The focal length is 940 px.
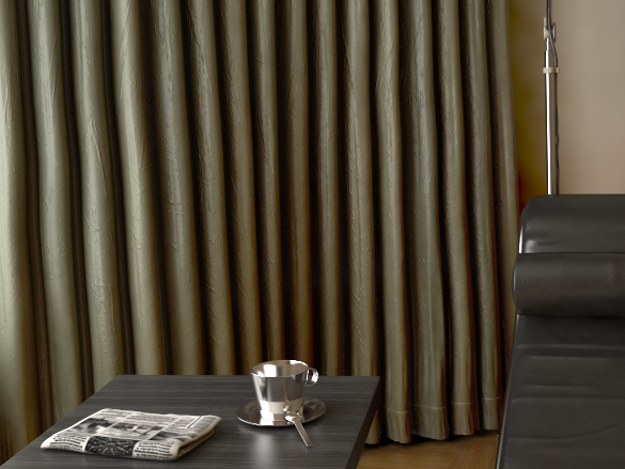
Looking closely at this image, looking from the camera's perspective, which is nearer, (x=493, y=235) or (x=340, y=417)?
(x=340, y=417)

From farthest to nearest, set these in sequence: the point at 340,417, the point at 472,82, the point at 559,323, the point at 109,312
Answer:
1. the point at 472,82
2. the point at 109,312
3. the point at 559,323
4. the point at 340,417

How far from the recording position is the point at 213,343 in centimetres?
250

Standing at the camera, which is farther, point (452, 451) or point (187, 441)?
point (452, 451)

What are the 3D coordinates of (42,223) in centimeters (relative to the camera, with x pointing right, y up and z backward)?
(-65, 3, -231)

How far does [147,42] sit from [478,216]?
1099mm

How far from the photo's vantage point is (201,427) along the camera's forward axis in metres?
1.50

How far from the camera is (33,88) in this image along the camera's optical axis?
7.40 ft

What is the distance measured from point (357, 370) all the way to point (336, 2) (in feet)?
3.51

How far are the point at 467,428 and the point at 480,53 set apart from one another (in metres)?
1.12

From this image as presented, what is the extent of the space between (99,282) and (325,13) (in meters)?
0.94

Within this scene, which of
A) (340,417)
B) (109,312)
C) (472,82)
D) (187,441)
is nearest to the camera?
(187,441)

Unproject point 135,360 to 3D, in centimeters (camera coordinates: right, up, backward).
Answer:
(-44, -31, -241)

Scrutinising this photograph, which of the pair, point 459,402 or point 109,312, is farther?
point 459,402

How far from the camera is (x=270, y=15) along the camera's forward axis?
2474 millimetres

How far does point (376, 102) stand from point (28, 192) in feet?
3.26

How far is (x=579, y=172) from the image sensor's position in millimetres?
3003

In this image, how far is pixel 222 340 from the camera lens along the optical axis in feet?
8.17

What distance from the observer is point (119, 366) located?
237cm

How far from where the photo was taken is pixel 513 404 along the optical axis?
6.01ft

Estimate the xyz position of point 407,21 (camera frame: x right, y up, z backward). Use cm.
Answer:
(28, 62, -270)

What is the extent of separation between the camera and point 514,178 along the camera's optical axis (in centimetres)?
284

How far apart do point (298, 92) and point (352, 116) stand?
0.19 meters
